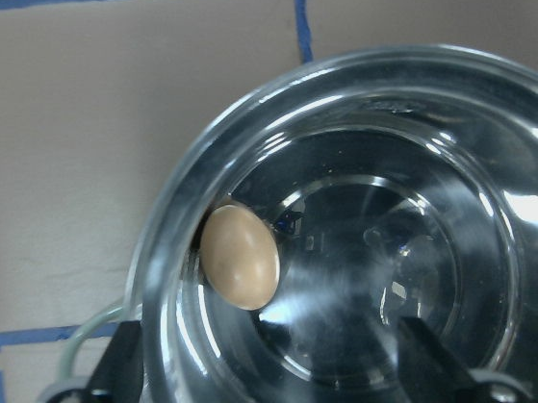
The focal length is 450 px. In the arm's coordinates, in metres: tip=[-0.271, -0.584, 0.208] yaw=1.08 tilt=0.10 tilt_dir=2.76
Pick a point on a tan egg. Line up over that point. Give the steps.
Tan egg: pixel (240, 256)
Spot straight below the gripper: (256, 273)
Offset right in the image ≈ -0.010 m
Offset up in the image ≈ 0.010 m
Image right, in the arm's axes = (cos(yaw), sin(yaw)) = (cos(1.08), sin(1.08)) = (0.471, 0.882)
Image up, in the arm's axes = (-sin(yaw), cos(yaw)) = (-0.882, 0.471)
Move = offset right × image right + offset up × image up = -0.010 × (0.471, 0.882) + 0.010 × (-0.882, 0.471) = (-0.014, -0.004) m
Goal = tip + move = (-0.271, -0.584) + (-0.014, -0.004) = (-0.285, -0.588) m
Length of the move = √((-0.014)² + (-0.004)²) = 0.015 m
Lined up before moving (within 0.02 m)? 0.015 < 0.02, so yes
